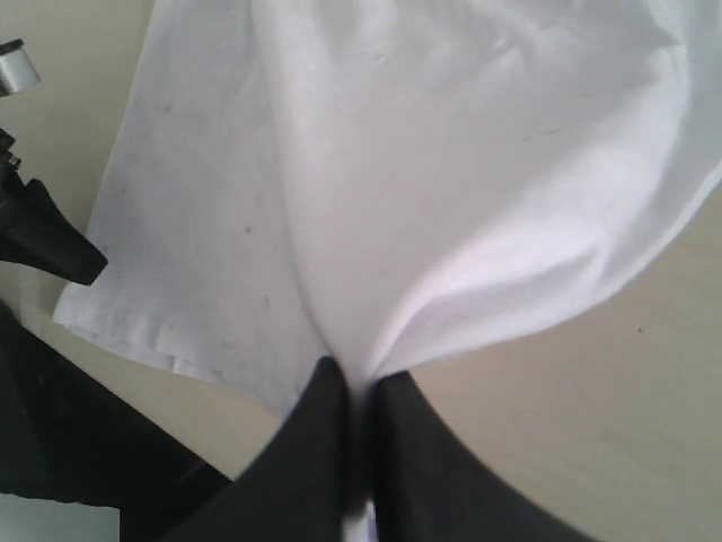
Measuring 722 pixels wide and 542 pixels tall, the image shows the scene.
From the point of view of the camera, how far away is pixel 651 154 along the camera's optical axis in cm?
27.7

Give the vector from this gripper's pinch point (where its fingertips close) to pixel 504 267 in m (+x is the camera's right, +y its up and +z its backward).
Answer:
(0.072, 0.024, -0.161)

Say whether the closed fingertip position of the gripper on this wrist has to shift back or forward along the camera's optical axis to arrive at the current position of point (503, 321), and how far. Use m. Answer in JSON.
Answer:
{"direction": "forward", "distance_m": 0.169}

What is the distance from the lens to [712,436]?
255 mm

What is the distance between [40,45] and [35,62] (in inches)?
0.63

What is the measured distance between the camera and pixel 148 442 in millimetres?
412

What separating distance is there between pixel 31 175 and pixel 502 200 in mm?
395

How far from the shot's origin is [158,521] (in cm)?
43.4

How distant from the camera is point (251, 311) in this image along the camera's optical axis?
0.355m

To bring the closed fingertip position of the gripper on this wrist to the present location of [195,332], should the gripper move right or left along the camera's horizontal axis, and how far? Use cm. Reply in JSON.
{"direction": "left", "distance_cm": 11.1}

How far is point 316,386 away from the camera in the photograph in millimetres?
101

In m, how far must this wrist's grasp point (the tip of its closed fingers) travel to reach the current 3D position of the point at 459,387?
0.194

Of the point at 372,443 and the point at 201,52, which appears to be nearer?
the point at 372,443

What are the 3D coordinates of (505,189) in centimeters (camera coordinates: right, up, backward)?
(7.5, 3.0, -28.4)

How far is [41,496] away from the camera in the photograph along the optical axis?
17.18 inches

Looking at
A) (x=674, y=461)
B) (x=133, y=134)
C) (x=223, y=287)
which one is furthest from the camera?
(x=133, y=134)

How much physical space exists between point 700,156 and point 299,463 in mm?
271

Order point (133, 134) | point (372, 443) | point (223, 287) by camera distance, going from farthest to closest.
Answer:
point (133, 134) → point (223, 287) → point (372, 443)

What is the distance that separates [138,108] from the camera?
0.432 m

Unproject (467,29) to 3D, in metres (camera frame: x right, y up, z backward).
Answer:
(0.060, 0.121, -0.312)

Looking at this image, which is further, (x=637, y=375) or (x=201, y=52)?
(x=201, y=52)

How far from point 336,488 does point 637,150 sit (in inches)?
10.30

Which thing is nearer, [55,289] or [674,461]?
[674,461]

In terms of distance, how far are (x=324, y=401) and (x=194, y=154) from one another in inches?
13.14

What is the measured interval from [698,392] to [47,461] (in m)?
0.445

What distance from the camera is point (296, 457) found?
79mm

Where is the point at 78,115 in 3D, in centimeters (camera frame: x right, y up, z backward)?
(-23.1, 10.8, -46.1)
